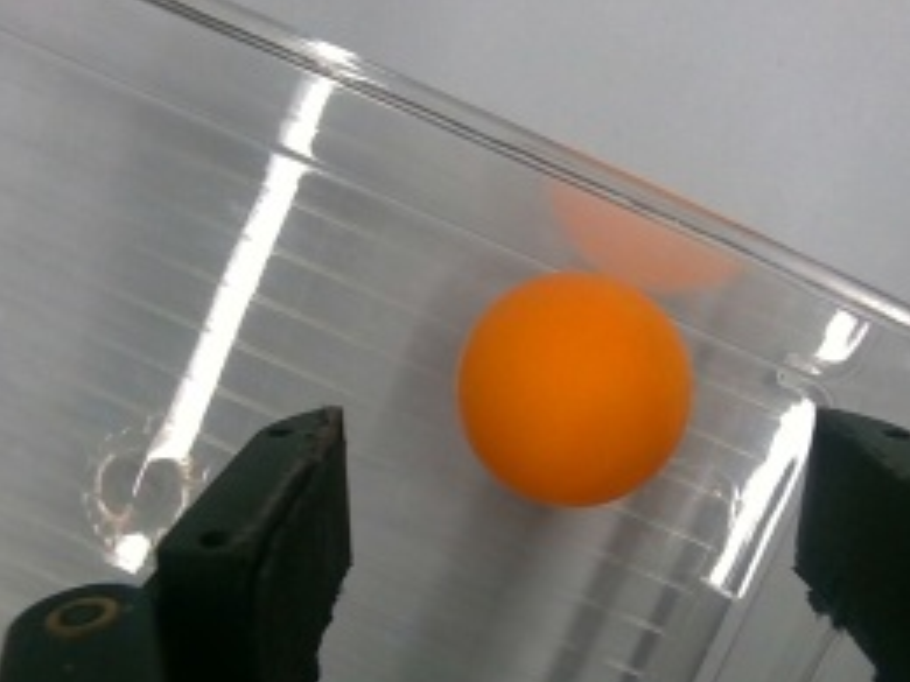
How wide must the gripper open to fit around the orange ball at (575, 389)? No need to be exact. Around 4cm.
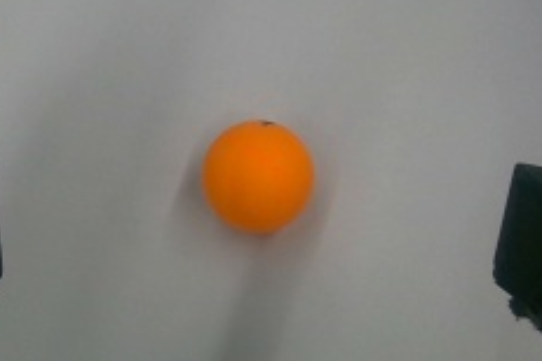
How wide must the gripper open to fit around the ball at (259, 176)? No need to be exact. Around 4cm.
